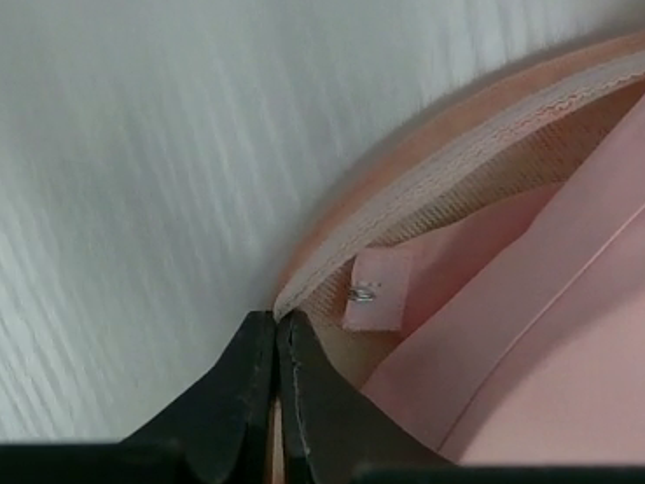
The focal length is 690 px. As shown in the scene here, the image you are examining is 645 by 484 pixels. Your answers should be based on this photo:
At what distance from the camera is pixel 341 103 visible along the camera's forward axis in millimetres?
141

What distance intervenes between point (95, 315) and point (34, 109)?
4.6cm

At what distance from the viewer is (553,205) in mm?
148

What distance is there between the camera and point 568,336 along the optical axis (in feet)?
0.511

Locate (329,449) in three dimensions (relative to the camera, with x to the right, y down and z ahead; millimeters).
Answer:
(0, 23, 77)

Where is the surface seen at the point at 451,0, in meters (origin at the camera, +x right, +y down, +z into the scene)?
(0.025, -0.047, 0.137)

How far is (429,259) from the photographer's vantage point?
14.9cm

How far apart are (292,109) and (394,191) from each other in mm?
27

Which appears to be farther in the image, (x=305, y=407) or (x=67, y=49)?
(x=67, y=49)

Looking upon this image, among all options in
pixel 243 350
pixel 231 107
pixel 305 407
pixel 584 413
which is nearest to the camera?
pixel 305 407

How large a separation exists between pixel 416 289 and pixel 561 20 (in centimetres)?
6.2

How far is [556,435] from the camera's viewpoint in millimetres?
161

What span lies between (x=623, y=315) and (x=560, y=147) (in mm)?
41

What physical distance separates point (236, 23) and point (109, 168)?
4.0 cm

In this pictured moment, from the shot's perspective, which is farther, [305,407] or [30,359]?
[30,359]

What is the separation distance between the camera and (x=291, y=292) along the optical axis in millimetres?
145

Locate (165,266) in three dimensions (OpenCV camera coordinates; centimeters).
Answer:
(-3.5, 0.5, 14.8)

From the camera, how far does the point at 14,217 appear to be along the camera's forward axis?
14.1 centimetres

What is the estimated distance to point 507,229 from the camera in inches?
5.95

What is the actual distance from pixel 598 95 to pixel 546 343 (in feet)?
0.176

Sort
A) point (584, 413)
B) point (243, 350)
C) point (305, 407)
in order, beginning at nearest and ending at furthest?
point (305, 407), point (243, 350), point (584, 413)

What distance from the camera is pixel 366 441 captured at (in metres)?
0.082
